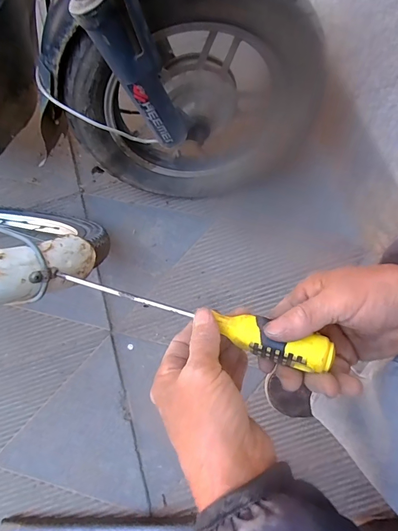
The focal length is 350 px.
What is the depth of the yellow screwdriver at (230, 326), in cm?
29.0
